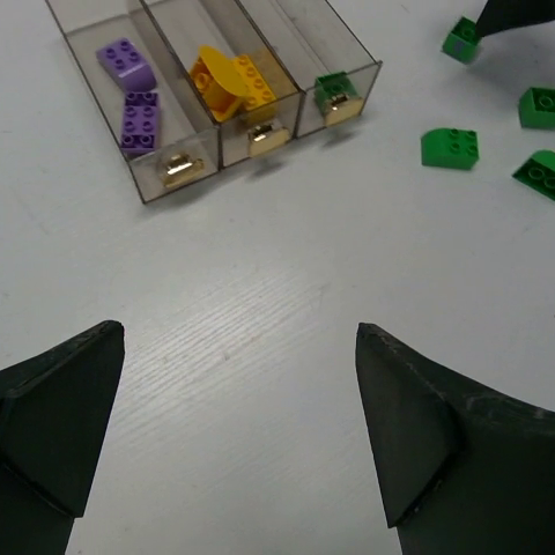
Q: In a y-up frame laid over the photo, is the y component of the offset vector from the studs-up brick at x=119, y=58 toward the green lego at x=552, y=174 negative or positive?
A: negative
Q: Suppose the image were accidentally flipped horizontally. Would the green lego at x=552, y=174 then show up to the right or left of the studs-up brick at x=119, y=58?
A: left
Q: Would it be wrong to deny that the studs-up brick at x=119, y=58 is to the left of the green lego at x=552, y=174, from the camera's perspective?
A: yes
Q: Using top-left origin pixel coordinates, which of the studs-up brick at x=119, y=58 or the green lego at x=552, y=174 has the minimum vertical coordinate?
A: the studs-up brick
